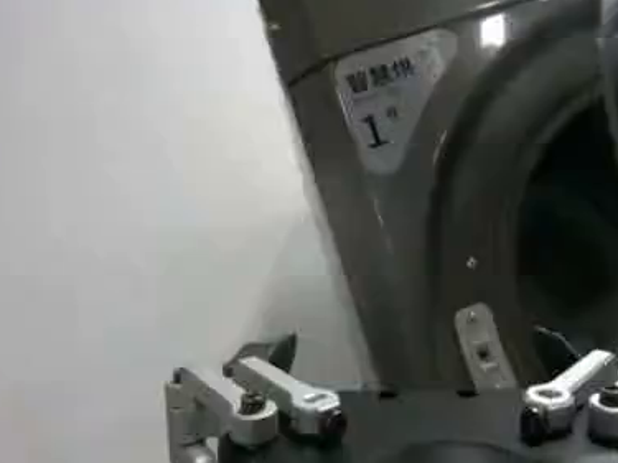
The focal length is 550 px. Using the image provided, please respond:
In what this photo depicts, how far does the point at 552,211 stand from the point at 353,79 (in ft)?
0.78

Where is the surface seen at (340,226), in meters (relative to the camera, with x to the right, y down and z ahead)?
(0.031, -0.005, 0.517)

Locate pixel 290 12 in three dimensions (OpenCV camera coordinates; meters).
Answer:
(-0.017, -0.225, 0.561)

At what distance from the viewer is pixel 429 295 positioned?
0.48 metres

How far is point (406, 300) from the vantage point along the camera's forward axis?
0.48 metres

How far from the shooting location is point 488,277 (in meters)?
0.47

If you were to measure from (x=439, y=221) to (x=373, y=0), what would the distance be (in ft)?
0.78

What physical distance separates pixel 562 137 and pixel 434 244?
16.5 cm

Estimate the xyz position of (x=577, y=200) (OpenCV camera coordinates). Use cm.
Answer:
(26.9, -3.1, 51.1)

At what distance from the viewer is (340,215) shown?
517 mm

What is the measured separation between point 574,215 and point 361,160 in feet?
0.73

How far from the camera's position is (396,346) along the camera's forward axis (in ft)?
1.57

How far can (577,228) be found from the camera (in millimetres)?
517

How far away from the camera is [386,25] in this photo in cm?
53.2

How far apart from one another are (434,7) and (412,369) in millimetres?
355

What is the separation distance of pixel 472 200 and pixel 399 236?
0.248 ft

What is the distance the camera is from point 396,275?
1.583 ft

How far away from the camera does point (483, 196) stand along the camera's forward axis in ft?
1.59
